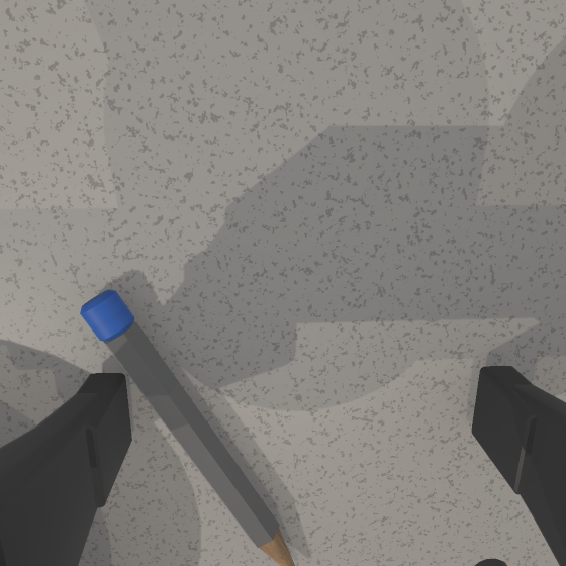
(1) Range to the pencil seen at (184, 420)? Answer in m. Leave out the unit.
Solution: 0.103
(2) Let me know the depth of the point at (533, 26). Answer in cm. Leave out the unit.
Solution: 9.2
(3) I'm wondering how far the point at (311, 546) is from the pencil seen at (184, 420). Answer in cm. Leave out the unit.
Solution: 5.4
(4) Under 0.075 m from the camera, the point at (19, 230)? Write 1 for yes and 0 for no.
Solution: 0
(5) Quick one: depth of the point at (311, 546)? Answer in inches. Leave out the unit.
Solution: 4.9
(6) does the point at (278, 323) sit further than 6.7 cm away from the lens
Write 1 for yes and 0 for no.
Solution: 1
